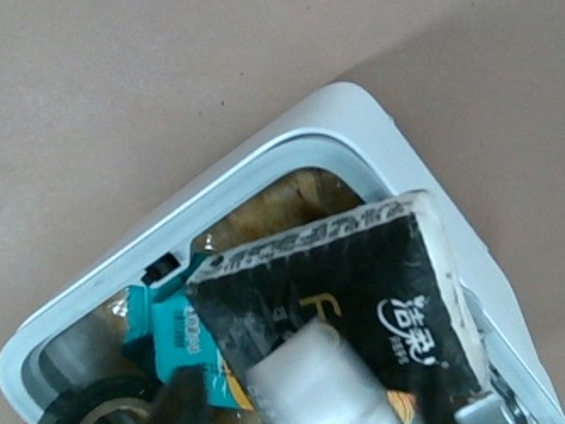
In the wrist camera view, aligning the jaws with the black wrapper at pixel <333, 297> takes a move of 0.6cm right and 1.9cm up.
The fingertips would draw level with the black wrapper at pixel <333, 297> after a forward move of 1.8cm.
